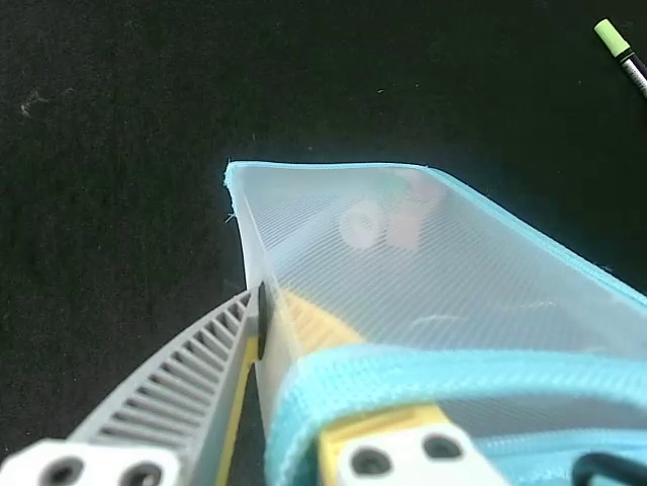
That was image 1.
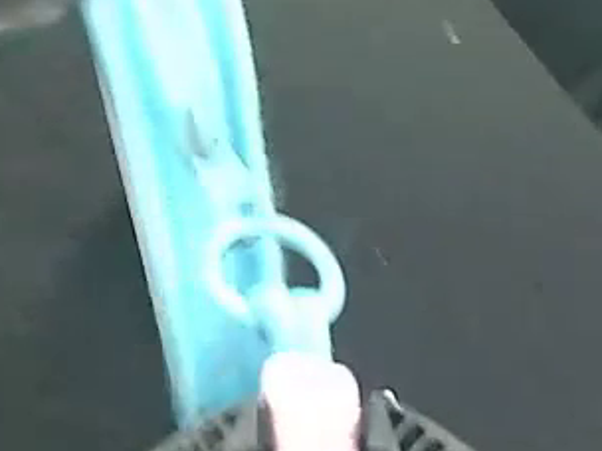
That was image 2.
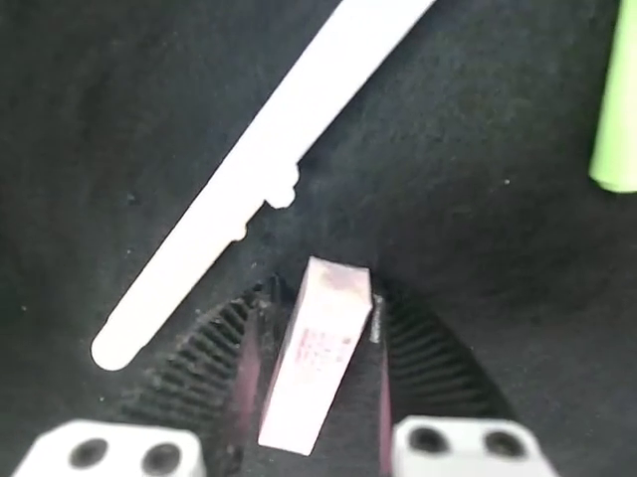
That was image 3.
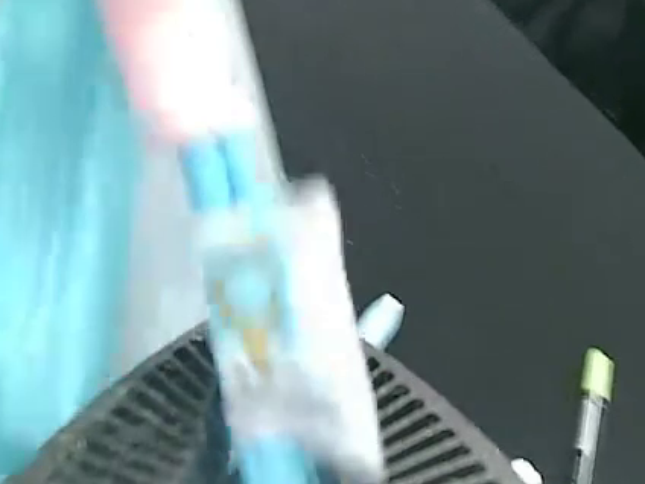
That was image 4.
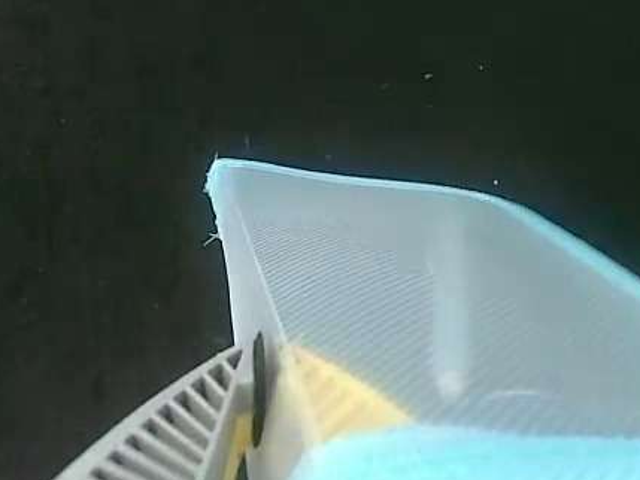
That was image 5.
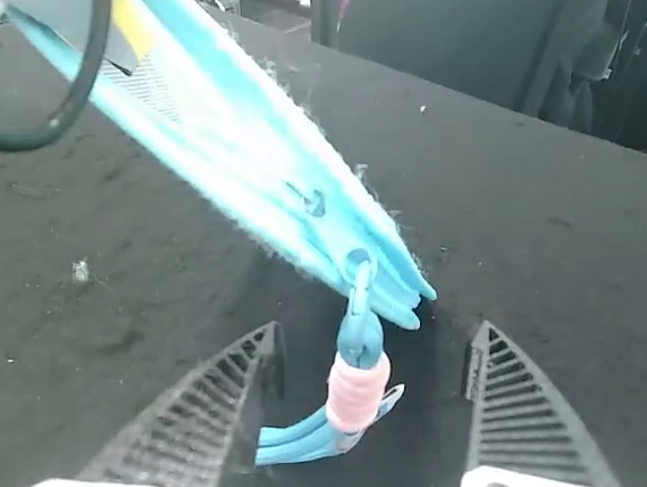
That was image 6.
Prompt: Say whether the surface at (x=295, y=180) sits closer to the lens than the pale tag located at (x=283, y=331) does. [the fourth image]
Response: No

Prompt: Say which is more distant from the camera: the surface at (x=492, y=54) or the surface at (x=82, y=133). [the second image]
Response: The surface at (x=492, y=54)

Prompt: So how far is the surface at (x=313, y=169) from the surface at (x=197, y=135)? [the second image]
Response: 25.3 cm

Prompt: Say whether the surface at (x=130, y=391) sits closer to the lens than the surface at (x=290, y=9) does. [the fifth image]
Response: Yes

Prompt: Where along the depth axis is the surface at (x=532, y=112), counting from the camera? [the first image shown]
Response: 32.0 cm

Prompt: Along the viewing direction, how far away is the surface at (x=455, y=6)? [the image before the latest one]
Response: 34.9 cm

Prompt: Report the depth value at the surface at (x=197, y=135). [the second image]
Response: 18.2 cm

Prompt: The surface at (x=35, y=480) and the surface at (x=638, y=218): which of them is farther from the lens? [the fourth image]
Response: The surface at (x=638, y=218)

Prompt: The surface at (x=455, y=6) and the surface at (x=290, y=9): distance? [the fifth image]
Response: 8.4 cm

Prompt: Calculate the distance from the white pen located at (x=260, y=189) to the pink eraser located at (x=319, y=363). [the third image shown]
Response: 4.8 cm

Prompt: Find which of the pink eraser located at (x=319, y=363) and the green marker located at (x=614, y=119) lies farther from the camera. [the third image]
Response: The pink eraser

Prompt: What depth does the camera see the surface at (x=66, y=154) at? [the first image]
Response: 31.9 cm

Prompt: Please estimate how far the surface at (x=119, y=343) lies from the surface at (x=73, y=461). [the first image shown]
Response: 23.8 cm

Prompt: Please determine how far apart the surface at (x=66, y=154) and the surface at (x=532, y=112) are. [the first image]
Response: 32.4 cm

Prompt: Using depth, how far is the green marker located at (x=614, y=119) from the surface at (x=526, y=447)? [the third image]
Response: 6.4 cm

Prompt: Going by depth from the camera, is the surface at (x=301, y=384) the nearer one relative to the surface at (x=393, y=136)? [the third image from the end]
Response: Yes

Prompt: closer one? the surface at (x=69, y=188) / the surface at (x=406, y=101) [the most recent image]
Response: The surface at (x=69, y=188)

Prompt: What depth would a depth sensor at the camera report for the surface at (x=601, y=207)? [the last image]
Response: 34.9 cm

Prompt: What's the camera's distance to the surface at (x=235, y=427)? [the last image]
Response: 9.5 cm

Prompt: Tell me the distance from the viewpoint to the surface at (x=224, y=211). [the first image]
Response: 30.9 cm

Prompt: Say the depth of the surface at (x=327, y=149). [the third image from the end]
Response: 37.4 cm

